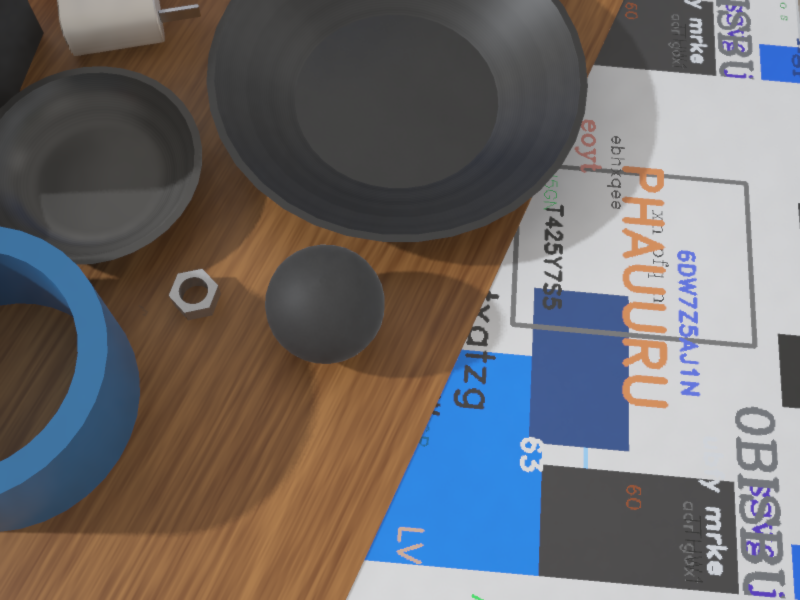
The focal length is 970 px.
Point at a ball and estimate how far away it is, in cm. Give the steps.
Location: (324, 304)
Edges: (265, 304), (383, 304)
Apparent span = 383 - 265 = 118 px
Physical span ≈ 4.1 cm
Depth = focal length × physical span / apparent span = 970 × 4.1 / 118 = 33.7 cm
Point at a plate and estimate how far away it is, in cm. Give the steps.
Location: (397, 108)
Edges: (214, 121), (582, 121)
Apparent span = 582 - 214 = 368 px
Physical span ≈ 14.2 cm
Depth = focal length × physical span / apparent span = 970 × 14.2 / 368 = 37.4 cm
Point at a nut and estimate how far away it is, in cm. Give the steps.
Location: (189, 282)
Edges: (177, 275), (212, 313)
Apparent span = √((212 - 177)² + (313 - 275)²) = 52 px
Physical span ≈ 2.0 cm
Depth = focal length × physical span / apparent span = 970 × 2.0 / 52 = 37.3 cm
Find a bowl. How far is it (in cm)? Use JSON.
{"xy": [96, 161], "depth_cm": 38.7}
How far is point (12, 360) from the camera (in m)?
0.360
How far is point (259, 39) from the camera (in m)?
0.398
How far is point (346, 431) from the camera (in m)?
0.354
